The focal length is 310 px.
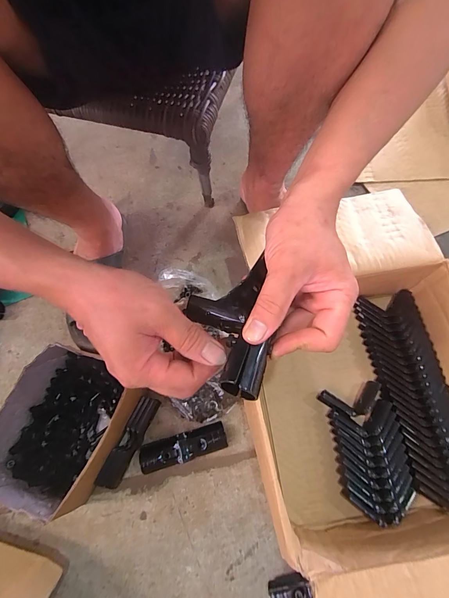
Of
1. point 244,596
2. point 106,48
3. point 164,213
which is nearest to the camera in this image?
point 106,48

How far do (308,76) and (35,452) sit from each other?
0.58 metres

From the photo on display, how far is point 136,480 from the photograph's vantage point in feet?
1.52

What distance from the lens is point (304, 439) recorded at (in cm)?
46.3

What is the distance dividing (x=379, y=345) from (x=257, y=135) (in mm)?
352

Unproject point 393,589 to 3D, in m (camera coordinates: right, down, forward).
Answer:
(0.162, 0.279, 0.294)

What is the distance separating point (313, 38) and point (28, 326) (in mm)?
580

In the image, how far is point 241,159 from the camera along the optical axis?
0.67 m

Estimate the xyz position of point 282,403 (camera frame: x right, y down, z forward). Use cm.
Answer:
(9.2, 16.4, 48.0)

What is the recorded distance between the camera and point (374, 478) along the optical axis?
0.42m

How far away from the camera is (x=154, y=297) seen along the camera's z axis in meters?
0.23

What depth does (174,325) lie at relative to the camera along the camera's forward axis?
231 mm

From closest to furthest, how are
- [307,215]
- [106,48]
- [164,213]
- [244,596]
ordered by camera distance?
[307,215] < [106,48] < [244,596] < [164,213]

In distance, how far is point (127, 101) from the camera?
445 millimetres

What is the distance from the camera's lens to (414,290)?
1.590 feet

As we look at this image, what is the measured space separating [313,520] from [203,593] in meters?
0.18

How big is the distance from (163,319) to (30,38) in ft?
0.90

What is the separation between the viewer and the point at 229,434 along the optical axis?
0.47 m

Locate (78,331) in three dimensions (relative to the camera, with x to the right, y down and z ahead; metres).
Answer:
(-0.245, 0.054, 0.514)

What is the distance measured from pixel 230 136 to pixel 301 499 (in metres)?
0.70

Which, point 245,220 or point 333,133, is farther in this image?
point 245,220

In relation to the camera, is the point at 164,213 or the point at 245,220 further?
the point at 164,213
